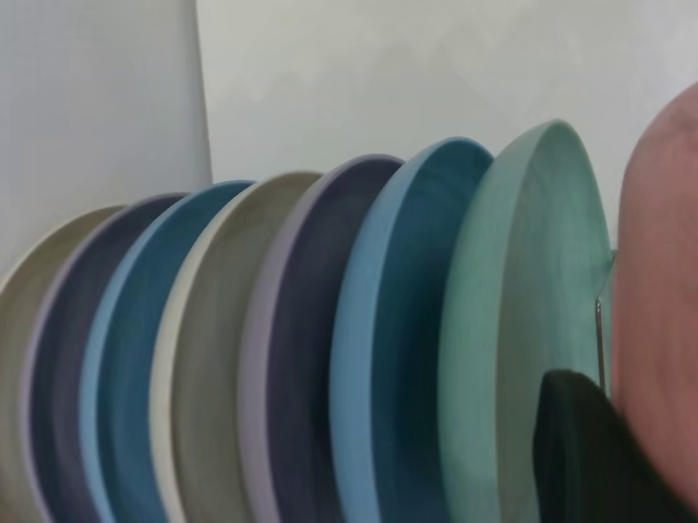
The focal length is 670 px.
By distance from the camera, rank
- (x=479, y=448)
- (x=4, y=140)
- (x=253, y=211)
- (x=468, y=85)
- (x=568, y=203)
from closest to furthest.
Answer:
(x=479, y=448) → (x=253, y=211) → (x=568, y=203) → (x=4, y=140) → (x=468, y=85)

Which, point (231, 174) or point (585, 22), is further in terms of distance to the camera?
point (231, 174)

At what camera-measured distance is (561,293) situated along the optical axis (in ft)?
0.944

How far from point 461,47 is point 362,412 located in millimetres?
272

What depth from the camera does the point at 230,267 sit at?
248 mm

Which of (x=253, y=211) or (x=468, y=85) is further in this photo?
(x=468, y=85)

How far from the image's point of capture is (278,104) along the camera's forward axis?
1.462 ft

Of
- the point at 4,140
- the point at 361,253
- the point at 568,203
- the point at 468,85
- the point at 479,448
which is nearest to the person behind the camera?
the point at 479,448

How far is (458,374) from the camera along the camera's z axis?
18.2cm

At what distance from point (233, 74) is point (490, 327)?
338mm

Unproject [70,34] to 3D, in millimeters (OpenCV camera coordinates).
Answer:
(-163, -134, 384)

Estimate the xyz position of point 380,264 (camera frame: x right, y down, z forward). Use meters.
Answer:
(0.007, -0.002, 0.198)

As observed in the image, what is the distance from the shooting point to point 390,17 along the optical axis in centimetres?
40.8

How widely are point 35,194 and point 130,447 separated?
18.3 centimetres

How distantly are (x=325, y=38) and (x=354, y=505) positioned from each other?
32.1 cm

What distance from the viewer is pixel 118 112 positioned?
412 mm

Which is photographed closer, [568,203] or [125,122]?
[568,203]

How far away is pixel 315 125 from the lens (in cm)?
43.5

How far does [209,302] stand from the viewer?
23.5cm

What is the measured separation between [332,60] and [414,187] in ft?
0.747

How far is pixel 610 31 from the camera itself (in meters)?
0.356

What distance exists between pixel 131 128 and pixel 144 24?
0.241 feet

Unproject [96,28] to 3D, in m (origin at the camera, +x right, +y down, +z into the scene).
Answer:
(-0.155, -0.144, 0.403)
